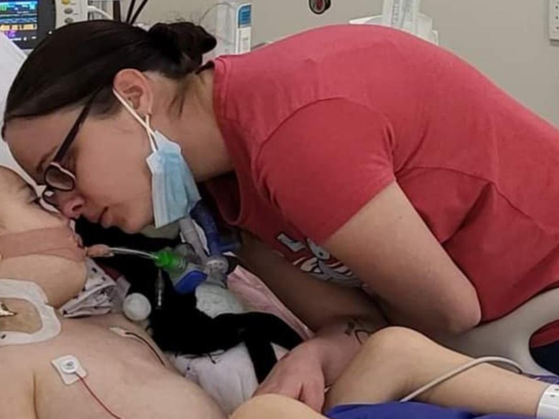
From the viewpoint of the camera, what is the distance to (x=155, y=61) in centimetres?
159

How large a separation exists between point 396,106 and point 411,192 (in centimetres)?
13

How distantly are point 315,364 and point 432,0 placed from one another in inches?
66.6

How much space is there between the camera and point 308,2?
3331 mm

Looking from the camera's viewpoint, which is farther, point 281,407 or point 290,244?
point 290,244

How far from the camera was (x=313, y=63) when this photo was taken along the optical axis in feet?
4.85

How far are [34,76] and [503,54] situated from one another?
5.87ft

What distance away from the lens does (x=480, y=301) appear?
1.67 m

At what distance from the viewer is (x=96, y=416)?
1593mm

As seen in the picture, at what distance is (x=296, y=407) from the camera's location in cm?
135

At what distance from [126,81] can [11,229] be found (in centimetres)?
33

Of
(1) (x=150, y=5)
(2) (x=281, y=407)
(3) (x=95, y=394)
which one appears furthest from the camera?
(1) (x=150, y=5)

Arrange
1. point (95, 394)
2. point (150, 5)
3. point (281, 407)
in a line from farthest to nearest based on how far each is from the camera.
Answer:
point (150, 5)
point (95, 394)
point (281, 407)

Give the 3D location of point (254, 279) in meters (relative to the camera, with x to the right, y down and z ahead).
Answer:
(-0.05, 0.13, 2.05)

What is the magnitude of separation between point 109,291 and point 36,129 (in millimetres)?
457

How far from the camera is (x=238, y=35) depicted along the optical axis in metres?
2.40

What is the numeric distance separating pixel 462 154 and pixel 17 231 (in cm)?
70

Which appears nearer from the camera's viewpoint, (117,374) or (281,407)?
(281,407)

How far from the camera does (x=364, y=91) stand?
147 centimetres

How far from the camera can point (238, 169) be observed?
1588 mm

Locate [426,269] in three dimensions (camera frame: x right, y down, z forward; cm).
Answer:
(21, 8, 153)

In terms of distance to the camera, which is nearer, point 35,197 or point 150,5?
point 35,197

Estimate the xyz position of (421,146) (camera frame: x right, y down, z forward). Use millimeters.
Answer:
(200, -89, 1533)
